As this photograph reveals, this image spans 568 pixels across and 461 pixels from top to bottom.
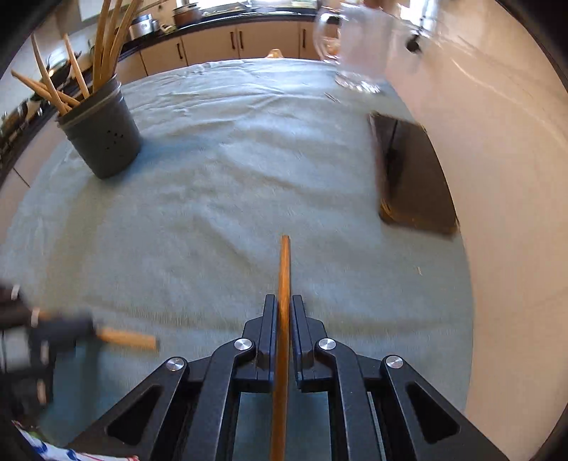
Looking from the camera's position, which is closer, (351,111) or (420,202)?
(420,202)

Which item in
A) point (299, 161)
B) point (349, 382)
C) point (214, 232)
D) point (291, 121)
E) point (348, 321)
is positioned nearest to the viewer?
point (349, 382)

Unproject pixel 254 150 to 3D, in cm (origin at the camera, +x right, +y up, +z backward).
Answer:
(-2.4, 8.8, -18.9)

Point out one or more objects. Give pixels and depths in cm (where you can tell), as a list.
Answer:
- dark grey utensil holder [103,138]
- dark flat slab [415,177]: 16.4 cm
- table [249,170]: 17.7 cm
- clear glass jug [361,46]

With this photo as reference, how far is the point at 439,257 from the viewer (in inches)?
5.47

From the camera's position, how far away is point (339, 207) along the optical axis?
0.523ft

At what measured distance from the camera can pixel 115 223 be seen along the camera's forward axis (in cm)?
15.7

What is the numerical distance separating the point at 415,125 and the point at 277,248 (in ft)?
0.78

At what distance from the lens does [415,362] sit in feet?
0.35

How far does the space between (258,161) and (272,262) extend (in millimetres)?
95

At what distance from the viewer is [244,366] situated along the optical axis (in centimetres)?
6.9

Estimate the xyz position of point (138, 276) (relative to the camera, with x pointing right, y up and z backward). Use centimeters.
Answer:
(-10.5, -2.3, -13.6)

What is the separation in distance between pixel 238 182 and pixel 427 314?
17.7 centimetres

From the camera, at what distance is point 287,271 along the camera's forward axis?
0.13 m

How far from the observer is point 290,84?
25.9 cm

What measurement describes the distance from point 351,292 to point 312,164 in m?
0.11

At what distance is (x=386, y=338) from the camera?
116 mm

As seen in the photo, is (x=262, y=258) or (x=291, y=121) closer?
(x=262, y=258)
